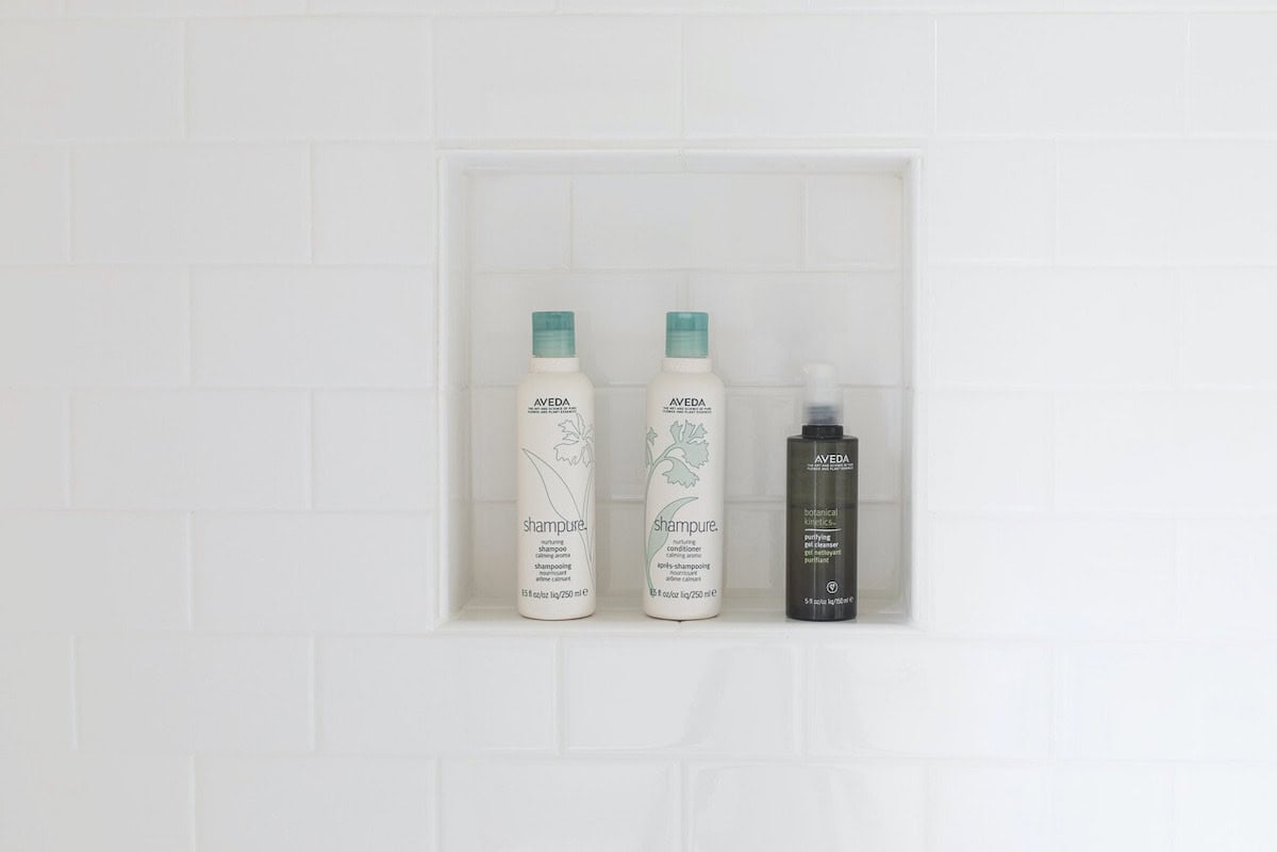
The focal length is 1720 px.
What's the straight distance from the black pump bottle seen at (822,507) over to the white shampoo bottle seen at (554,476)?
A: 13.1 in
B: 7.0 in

B: 7.0 in

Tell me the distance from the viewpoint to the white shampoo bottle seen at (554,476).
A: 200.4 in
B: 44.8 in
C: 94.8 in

B: 44.8 in

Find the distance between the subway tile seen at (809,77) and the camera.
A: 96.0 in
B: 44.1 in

B: 44.1 in

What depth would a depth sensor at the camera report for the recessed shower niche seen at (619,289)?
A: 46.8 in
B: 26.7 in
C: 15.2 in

A: 46.8 in

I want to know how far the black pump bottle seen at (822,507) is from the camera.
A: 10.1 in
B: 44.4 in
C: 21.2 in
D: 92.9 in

B: 44.4 in

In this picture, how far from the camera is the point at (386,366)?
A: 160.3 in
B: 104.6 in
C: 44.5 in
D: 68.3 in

C: 44.5 in

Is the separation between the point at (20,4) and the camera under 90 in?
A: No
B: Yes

B: Yes

